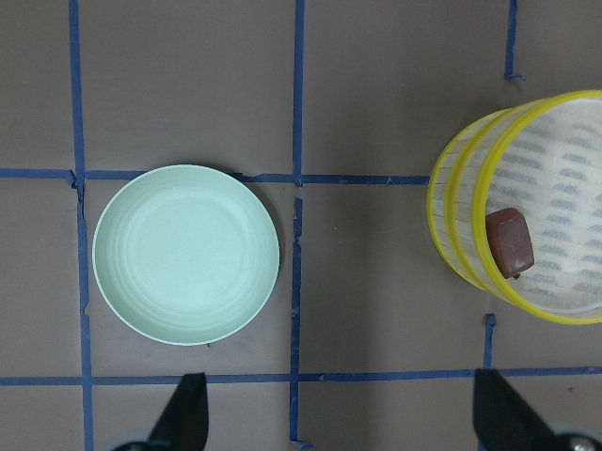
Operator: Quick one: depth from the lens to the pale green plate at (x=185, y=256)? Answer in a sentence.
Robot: The estimated depth of the pale green plate at (x=185, y=256) from the camera is 0.501 meters.
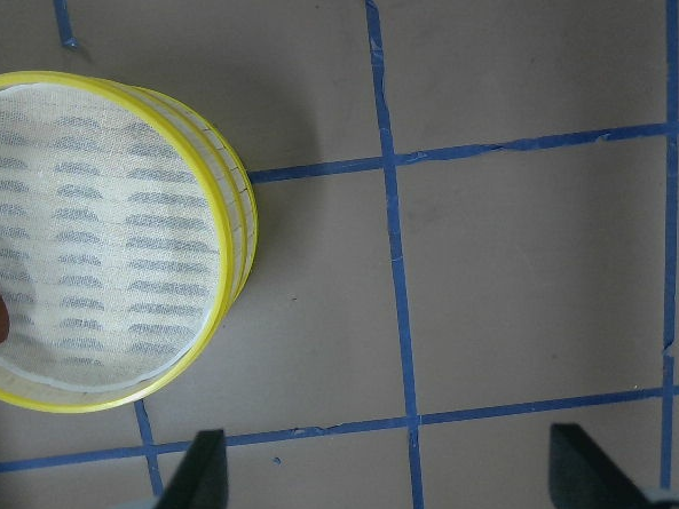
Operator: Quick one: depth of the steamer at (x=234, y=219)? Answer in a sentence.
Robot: The estimated depth of the steamer at (x=234, y=219) from the camera is 0.352 meters.
